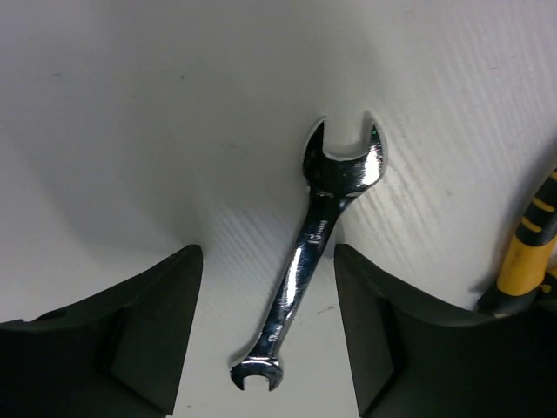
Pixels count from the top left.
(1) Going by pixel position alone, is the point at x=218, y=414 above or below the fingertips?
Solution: below
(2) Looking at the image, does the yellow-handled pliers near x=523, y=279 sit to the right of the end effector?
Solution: yep
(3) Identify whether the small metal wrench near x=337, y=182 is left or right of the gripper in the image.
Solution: right
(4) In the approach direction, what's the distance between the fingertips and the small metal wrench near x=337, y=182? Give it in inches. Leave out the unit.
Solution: 0.4
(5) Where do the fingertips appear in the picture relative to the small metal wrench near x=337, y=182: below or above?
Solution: below
